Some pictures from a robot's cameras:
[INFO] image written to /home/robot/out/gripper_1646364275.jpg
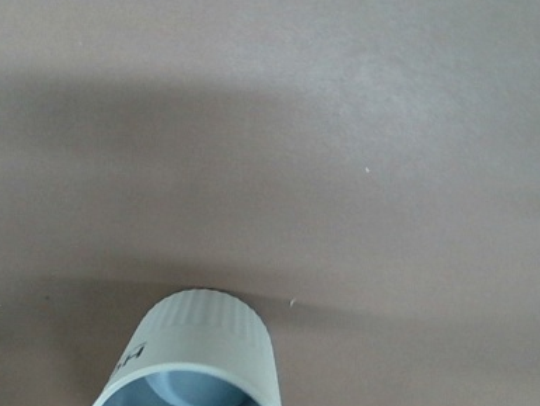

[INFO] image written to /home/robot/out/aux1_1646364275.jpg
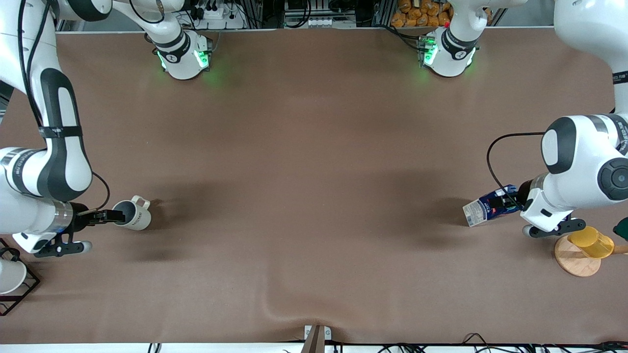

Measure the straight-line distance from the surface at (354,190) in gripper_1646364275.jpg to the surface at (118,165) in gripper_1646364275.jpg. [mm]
120 mm.
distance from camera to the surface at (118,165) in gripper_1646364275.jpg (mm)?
275 mm.
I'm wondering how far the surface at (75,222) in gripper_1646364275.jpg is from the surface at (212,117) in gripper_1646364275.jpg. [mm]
91 mm.
